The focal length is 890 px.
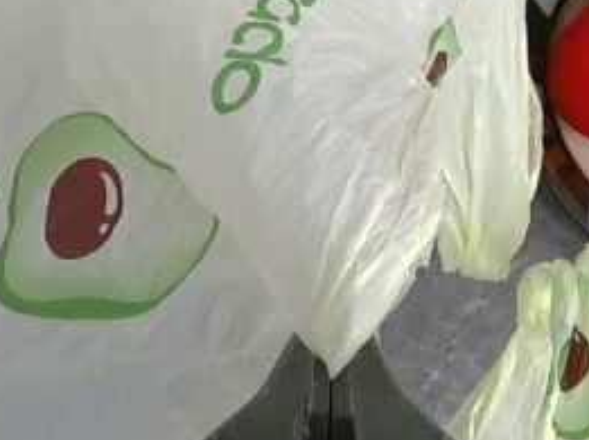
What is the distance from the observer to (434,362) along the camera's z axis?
431 mm

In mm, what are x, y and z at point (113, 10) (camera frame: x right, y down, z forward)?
(-35, -41, 173)

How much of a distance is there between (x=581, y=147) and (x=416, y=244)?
14.10 inches

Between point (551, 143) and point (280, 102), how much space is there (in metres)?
0.34

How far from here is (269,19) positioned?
0.512 ft

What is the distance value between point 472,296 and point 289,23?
31.1cm

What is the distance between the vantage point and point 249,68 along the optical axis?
5.82 inches

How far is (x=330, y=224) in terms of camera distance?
0.428ft

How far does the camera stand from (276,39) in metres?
0.15

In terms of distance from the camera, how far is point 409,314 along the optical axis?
16.97 inches

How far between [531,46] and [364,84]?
0.34 metres

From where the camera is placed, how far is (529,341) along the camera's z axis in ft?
0.74

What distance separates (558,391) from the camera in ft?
0.70

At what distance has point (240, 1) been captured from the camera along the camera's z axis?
159mm

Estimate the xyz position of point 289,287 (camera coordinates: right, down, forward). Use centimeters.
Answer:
(-0.1, 1.0, 13.0)

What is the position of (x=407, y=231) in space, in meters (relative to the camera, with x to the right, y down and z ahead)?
(0.017, 0.002, 0.136)
